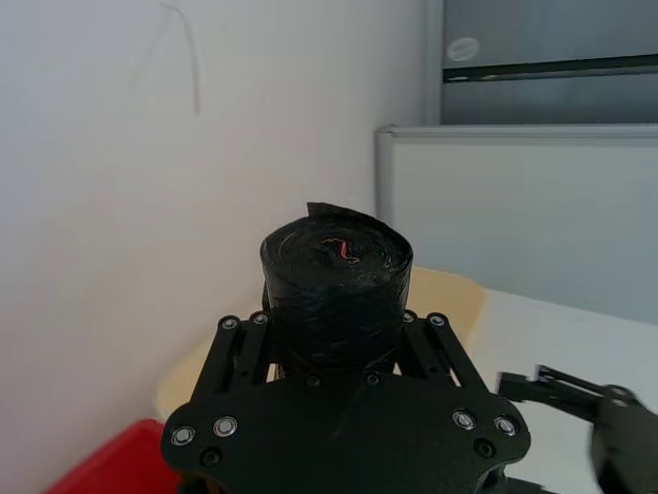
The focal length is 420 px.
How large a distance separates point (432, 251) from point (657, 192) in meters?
0.37

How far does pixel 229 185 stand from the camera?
47.2 cm

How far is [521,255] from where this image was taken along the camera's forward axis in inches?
29.84

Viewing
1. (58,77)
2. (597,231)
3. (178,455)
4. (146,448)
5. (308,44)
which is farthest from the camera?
(597,231)

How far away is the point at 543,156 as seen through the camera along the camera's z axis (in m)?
0.68

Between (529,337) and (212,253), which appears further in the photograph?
(529,337)

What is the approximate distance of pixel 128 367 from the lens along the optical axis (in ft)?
1.33

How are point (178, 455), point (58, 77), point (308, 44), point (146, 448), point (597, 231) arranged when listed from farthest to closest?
1. point (597, 231)
2. point (308, 44)
3. point (146, 448)
4. point (58, 77)
5. point (178, 455)

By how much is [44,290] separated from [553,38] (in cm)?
101.3

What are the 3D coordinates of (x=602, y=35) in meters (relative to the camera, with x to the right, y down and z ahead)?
(0.556, -0.430, 0.841)

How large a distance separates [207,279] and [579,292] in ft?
2.11

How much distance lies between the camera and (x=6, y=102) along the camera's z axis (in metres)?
0.28

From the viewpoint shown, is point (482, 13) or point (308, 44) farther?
point (482, 13)

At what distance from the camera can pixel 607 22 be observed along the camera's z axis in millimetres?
831

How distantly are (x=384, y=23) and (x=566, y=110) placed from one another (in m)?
0.49

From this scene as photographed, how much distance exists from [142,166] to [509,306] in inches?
23.38

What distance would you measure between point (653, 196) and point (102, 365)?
77.9cm

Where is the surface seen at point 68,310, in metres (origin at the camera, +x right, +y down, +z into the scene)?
(-0.221, 0.054, 0.347)

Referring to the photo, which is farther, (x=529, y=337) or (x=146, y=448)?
(x=529, y=337)

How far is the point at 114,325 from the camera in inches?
15.21

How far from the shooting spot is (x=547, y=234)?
72.6 centimetres

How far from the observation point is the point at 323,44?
0.56 meters

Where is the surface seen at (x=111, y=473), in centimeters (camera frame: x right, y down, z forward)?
(-20.2, 21.0, 37.8)
